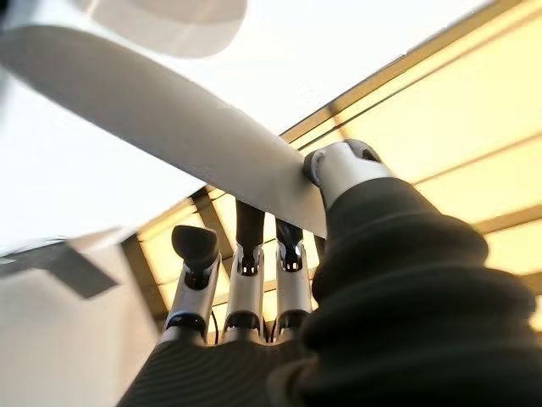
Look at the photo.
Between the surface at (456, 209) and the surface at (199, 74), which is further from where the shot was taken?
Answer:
The surface at (456, 209).
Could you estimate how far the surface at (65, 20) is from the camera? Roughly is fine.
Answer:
20 cm.
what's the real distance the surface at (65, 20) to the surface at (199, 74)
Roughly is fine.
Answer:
16 cm.
